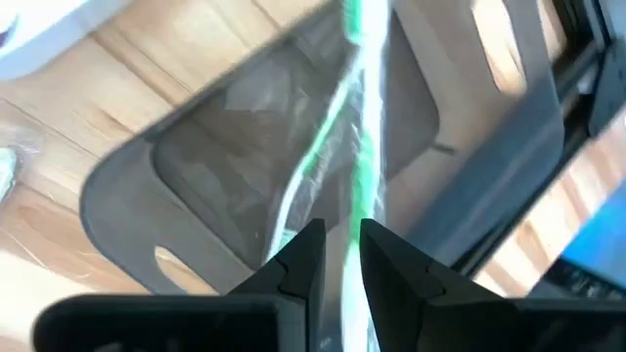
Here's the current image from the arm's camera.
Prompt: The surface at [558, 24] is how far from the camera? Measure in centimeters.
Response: Looks like 25.4cm.

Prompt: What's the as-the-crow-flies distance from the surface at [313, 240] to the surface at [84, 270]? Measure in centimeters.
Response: Just about 16.2cm.

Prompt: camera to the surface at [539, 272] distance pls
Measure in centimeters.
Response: Around 34.2cm.

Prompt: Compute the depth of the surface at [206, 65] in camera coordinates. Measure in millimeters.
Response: 172mm.

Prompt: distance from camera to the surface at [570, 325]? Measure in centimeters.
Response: 3.5cm, roughly.

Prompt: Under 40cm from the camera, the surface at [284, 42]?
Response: yes

